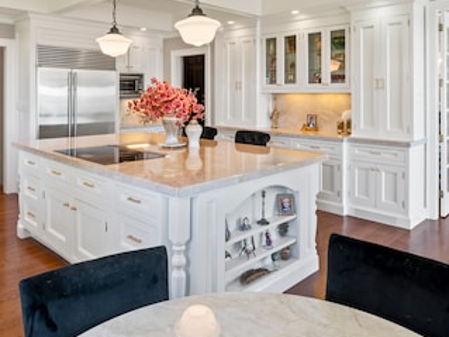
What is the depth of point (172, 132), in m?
3.748
